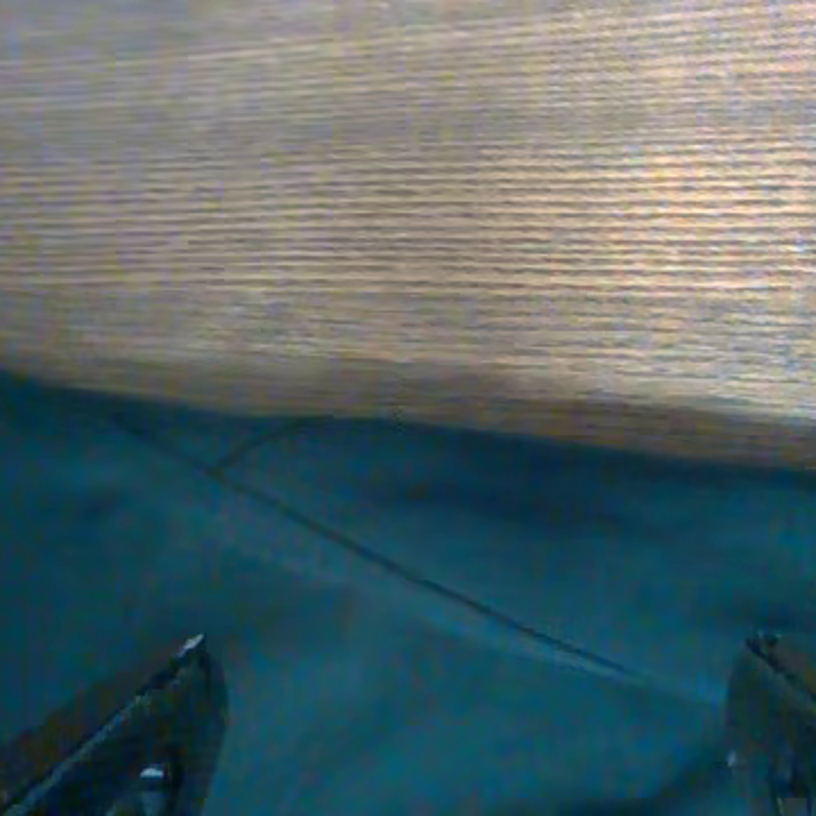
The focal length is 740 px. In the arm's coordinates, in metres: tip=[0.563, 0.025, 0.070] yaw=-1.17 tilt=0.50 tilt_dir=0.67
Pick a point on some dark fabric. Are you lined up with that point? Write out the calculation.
Dark fabric: pixel (474, 599)
Spot straight below the gripper: (516, 580)
Offset right in the image ≈ -0.009 m
Offset up in the image ≈ -0.005 m
Image right, in the arm's axes = (cos(yaw), sin(yaw)) = (cos(-1.17), sin(-1.17)) = (0.390, -0.921)
Image up, in the arm's axes = (-sin(yaw), cos(yaw)) = (0.921, 0.390)
Move = offset right × image right + offset up × image up = -0.009 × (0.390, -0.921) + (-0.005) × (0.921, 0.390) = (-0.008, 0.006) m
New position = tip + move = (0.563, 0.025) + (-0.008, 0.006) = (0.555, 0.031) m
Length of the move = √((-0.008)² + 0.006²) = 0.010 m
Lined up (within 0.02 m)? 0.010 < 0.02, so yes
